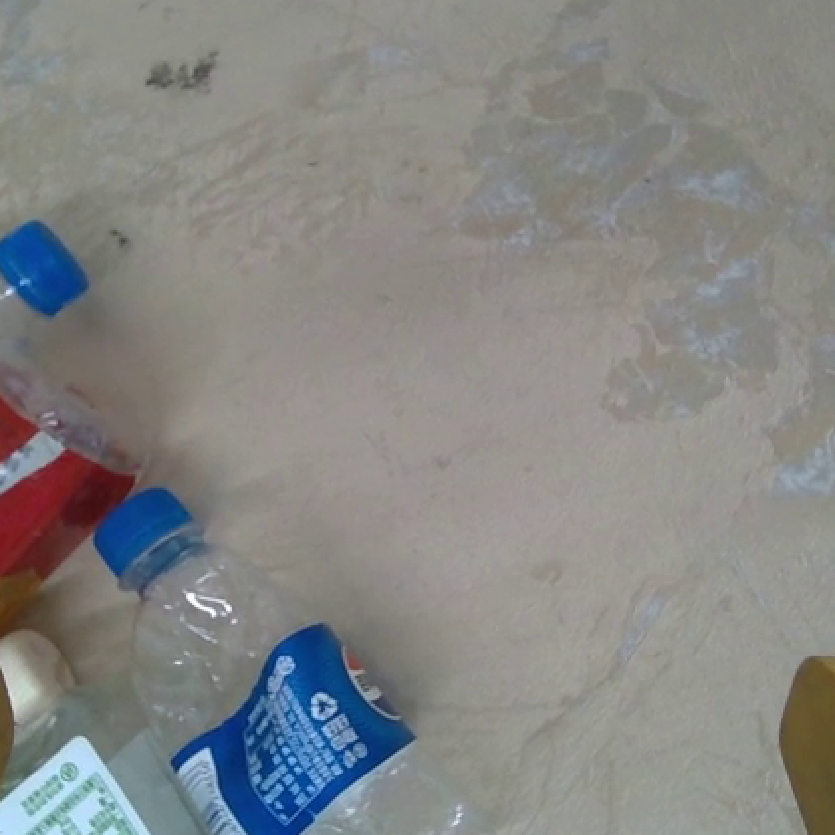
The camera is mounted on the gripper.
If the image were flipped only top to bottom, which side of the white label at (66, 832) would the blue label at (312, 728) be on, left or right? Right.
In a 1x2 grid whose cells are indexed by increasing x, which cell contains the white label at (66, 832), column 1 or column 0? Column 0.
